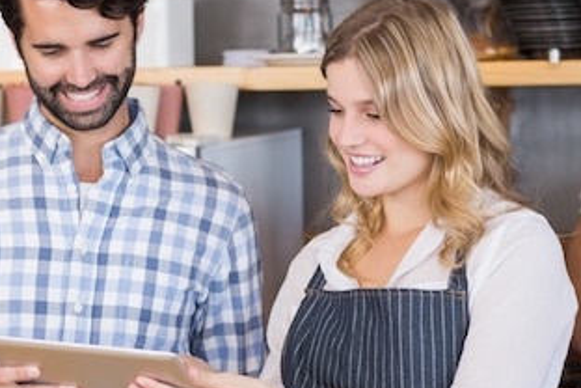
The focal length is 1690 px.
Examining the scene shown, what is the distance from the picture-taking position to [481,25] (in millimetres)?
3428

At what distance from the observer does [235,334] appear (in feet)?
7.52

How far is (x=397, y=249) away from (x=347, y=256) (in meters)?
0.07

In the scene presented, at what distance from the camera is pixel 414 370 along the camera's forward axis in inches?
80.8

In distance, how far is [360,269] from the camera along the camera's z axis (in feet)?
7.08

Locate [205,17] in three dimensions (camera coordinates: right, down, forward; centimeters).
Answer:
(-19, -40, 389)

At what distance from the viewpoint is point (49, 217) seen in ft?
7.33

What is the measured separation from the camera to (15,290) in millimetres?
2201

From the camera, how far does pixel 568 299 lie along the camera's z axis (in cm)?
201

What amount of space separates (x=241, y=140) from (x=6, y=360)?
147cm

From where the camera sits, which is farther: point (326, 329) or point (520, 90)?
point (520, 90)

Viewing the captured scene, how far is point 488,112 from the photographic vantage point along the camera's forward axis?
209 cm

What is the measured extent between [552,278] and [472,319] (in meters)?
0.10

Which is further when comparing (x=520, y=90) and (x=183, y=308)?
(x=520, y=90)

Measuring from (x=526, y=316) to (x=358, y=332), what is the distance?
244 millimetres

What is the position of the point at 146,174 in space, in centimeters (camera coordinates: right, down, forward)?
(-20, -3, 228)

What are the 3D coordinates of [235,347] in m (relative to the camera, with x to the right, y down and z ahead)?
(-0.07, 0.21, 2.29)

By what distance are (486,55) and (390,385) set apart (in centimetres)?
146

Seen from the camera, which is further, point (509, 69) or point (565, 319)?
point (509, 69)

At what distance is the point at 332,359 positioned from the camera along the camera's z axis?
6.94 ft

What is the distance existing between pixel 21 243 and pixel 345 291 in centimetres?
44
